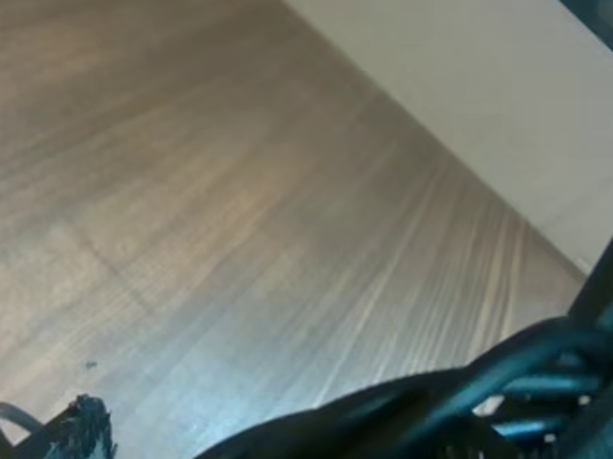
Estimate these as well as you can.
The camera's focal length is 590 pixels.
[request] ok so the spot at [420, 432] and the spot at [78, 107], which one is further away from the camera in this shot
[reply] The spot at [78, 107].
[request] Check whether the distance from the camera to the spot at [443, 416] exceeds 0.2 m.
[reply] No.
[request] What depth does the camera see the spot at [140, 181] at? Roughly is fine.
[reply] 0.45 m.
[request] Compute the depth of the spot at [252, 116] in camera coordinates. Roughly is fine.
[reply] 0.58 m.
